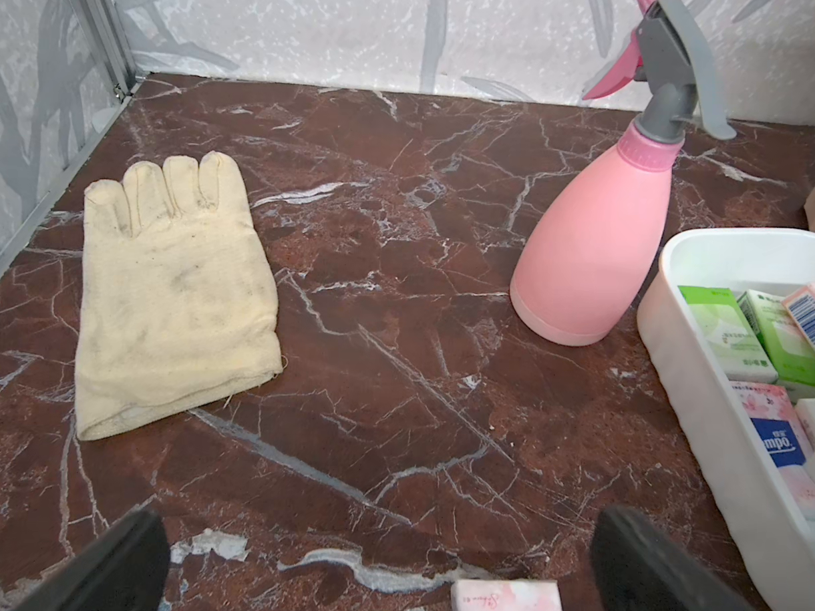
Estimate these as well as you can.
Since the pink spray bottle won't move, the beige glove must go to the right in the image to meet it.
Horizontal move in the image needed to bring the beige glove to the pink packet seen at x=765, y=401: right.
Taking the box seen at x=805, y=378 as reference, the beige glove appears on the left side in the photo.
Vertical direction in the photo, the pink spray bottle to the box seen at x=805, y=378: down.
